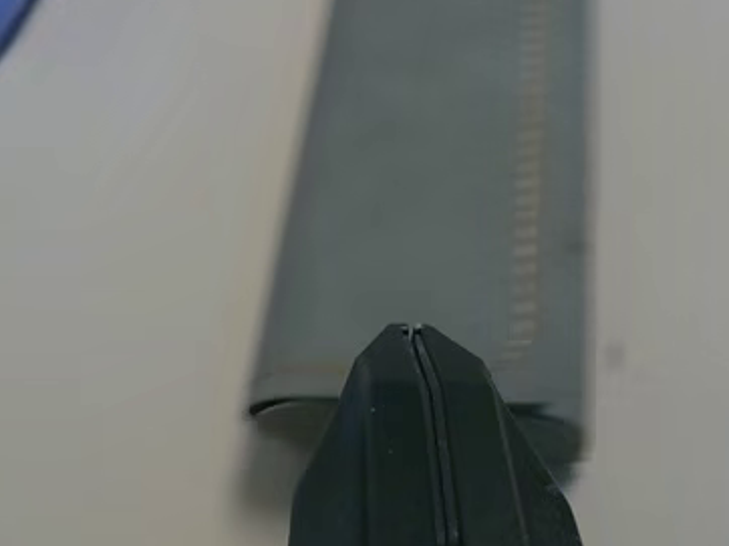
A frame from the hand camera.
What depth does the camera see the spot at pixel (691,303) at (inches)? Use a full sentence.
In this image, the depth of the spot at pixel (691,303) is roughly 6.1in.
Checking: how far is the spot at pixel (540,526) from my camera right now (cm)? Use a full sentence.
The depth of the spot at pixel (540,526) is 8.2cm.
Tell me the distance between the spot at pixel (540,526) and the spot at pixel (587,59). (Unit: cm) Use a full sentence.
The spot at pixel (587,59) lies at a distance from the spot at pixel (540,526) of about 12.3cm.
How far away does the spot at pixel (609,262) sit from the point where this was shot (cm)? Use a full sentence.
The z-distance from the camera to the spot at pixel (609,262) is 16.4cm.
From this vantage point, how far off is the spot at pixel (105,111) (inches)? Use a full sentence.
The z-distance from the camera to the spot at pixel (105,111) is 9.3in.
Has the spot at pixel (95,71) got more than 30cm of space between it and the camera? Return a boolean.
False
